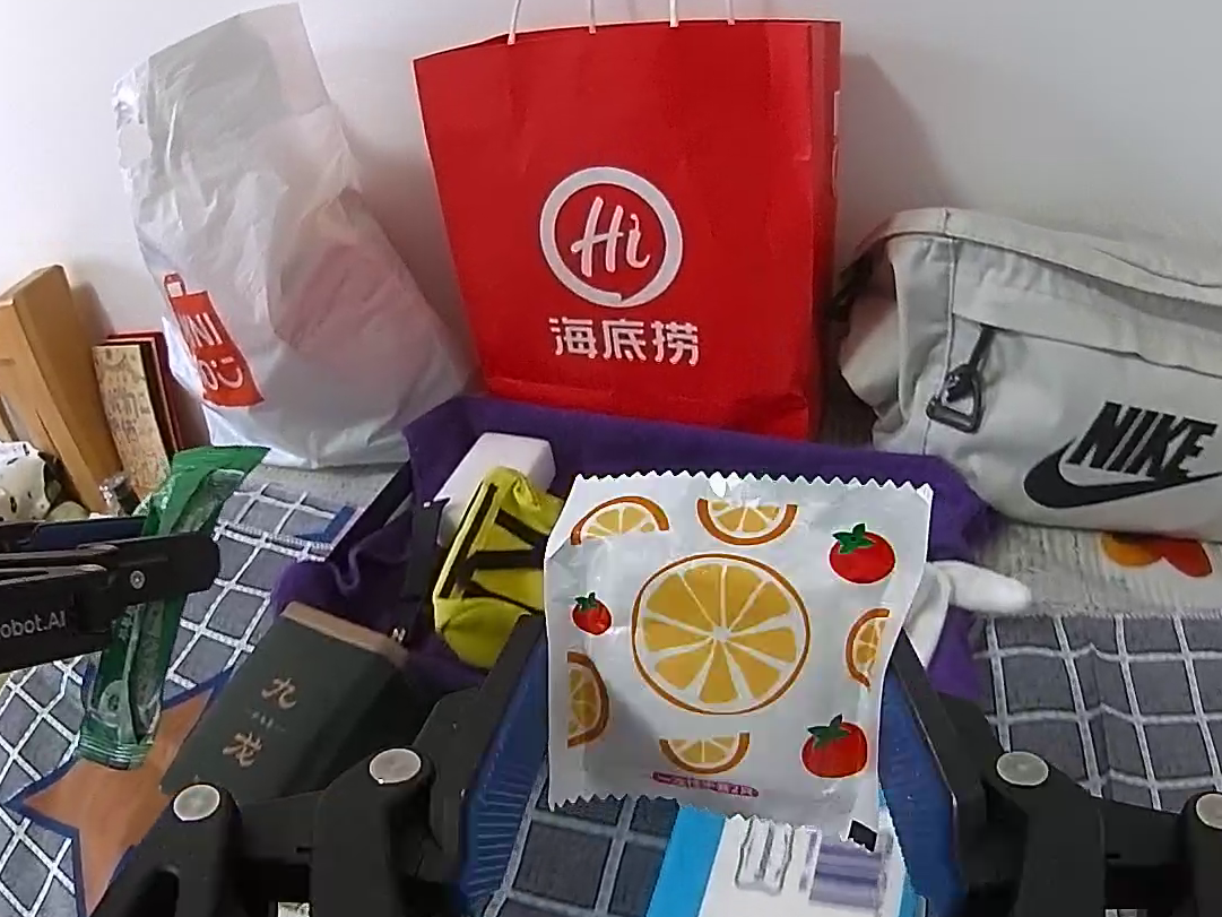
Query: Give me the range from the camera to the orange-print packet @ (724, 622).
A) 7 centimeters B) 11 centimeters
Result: B) 11 centimeters
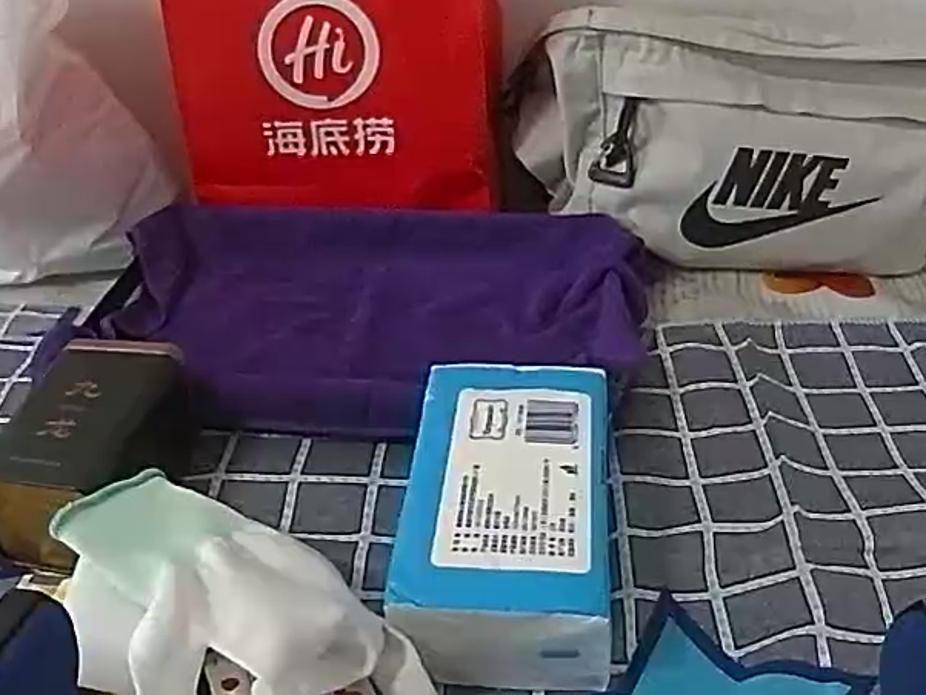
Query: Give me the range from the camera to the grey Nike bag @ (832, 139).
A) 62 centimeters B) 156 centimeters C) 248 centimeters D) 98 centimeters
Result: A) 62 centimeters
